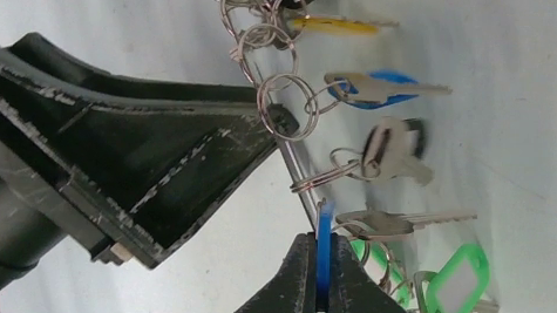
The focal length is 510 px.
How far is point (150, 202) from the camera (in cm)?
19.8
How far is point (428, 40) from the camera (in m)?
0.222
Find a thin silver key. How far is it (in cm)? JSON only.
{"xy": [365, 90], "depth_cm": 23.2}
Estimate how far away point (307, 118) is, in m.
0.263
